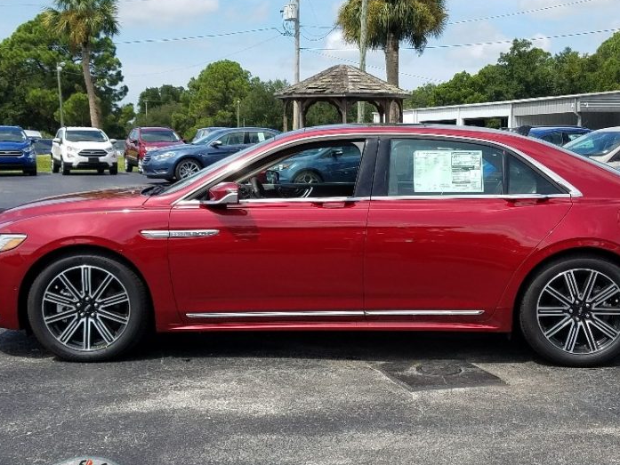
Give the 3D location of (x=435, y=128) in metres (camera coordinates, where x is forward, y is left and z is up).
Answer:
(5.34, -0.89, 0.74)

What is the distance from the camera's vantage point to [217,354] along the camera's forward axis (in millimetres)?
5417

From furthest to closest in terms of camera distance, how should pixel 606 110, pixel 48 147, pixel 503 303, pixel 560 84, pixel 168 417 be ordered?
1. pixel 560 84
2. pixel 48 147
3. pixel 606 110
4. pixel 503 303
5. pixel 168 417

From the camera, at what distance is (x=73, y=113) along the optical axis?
7970 cm

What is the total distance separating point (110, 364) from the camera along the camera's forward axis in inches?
204

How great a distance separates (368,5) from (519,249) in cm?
2712

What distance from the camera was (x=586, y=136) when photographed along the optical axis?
52.5ft

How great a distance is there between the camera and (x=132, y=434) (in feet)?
13.1

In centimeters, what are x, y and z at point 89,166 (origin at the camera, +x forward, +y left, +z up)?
(2667, 761, 228)

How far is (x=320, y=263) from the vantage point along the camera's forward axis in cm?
498

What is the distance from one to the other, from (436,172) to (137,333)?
2279 mm

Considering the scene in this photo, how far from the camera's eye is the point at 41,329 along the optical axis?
17.0 feet

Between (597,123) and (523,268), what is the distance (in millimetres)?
40098

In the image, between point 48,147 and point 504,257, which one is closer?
point 504,257

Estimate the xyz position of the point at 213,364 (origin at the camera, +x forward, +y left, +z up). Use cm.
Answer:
(519, 65, -89)

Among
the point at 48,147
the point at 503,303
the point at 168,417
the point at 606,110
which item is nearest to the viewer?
the point at 168,417

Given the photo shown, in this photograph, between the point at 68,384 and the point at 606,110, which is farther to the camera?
the point at 606,110

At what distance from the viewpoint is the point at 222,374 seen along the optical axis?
496 cm

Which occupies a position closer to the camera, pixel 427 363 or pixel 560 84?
pixel 427 363

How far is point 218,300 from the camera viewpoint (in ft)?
16.6

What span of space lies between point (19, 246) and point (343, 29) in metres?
28.3

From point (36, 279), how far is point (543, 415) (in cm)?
334

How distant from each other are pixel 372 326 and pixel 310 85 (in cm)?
1726
